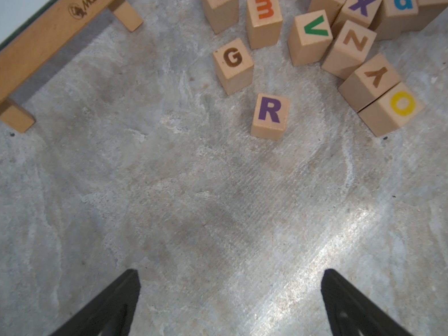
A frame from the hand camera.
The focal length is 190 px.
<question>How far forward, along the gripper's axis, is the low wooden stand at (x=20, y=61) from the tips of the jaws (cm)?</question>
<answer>Approximately 11.5 cm</answer>
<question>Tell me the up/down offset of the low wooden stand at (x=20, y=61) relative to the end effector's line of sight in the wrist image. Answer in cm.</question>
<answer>8.9 cm up</answer>
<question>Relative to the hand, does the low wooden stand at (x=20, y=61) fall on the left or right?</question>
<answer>Left</answer>
